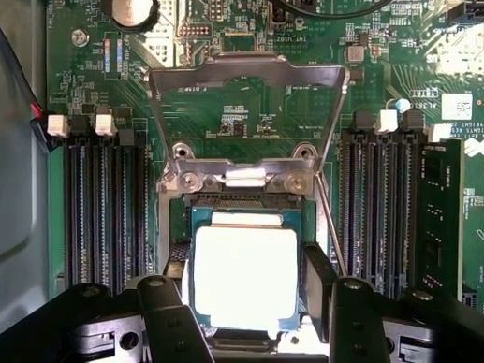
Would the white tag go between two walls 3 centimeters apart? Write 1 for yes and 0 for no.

1

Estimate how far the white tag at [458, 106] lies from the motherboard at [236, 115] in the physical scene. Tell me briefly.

Close to 9.8 centimeters.

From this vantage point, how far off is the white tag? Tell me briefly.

That's 16.2 centimeters.

